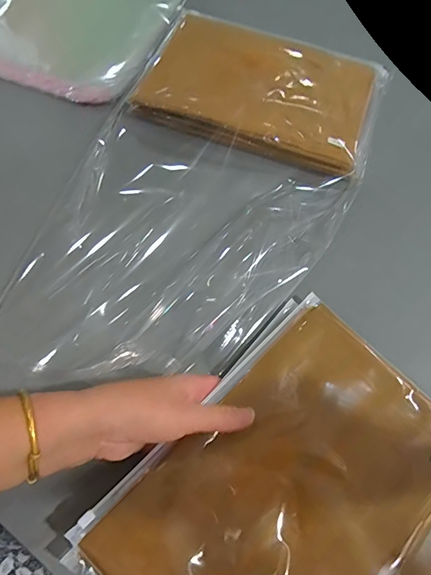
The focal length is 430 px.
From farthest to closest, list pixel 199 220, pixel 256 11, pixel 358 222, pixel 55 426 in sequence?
pixel 256 11
pixel 358 222
pixel 199 220
pixel 55 426

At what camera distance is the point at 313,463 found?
0.356 meters

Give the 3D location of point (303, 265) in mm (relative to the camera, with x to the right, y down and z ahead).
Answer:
(89, -22, 440)

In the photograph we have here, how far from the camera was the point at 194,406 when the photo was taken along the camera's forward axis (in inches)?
13.26

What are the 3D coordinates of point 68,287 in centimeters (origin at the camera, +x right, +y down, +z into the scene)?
(-14.3, 0.0, 41.7)

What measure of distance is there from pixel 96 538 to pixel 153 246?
25.6 cm

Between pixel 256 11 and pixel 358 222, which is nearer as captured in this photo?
pixel 358 222

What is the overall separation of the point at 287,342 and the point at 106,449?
181 mm

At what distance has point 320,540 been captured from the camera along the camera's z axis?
1.094ft

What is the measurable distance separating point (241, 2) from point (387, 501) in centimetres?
83.4

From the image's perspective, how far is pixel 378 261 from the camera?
561mm

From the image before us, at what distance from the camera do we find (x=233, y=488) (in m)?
0.342

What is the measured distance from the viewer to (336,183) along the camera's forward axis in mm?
495

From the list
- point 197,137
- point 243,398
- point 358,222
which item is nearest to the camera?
point 243,398

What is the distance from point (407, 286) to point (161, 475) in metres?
0.388

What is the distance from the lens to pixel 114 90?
1.807 feet

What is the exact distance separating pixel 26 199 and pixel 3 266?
87 millimetres

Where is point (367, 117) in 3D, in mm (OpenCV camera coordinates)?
(191, -214, 540)

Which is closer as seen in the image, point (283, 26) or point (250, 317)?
point (250, 317)

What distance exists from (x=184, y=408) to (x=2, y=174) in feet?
1.214

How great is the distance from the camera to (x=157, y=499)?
0.332 m

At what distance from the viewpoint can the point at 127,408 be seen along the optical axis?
0.303 meters

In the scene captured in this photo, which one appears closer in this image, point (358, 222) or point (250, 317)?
point (250, 317)
